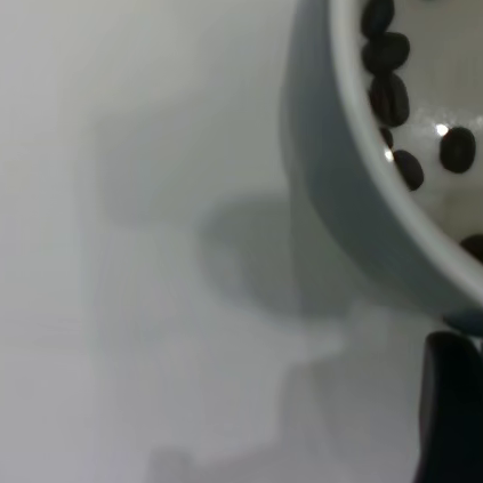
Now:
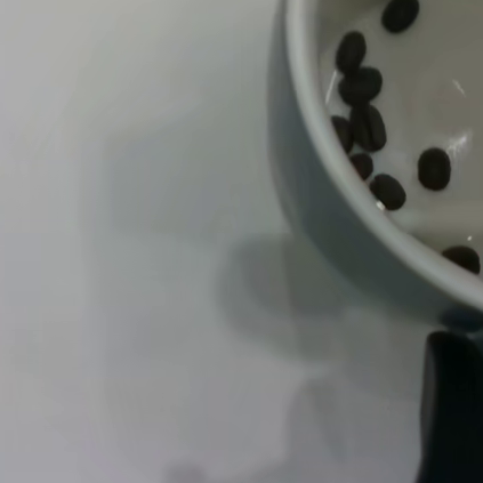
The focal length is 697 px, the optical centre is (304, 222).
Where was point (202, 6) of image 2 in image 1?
out of view
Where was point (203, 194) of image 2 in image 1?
out of view
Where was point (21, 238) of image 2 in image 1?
[6, 14]
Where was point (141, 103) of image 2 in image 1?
out of view
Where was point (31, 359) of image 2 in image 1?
[18, 142]
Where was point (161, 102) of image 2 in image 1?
out of view
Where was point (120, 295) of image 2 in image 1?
[112, 77]
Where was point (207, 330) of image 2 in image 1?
[204, 115]
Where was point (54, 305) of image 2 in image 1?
[42, 86]
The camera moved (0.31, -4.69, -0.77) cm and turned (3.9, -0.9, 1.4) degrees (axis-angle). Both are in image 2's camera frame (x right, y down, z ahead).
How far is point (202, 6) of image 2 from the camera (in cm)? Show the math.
Same point in image 1: out of view, so can't triangulate
Depth by eye ≈ 21.0 cm
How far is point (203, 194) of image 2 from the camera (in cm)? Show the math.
Same point in image 1: out of view, so can't triangulate
Depth by eye ≈ 20.5 cm
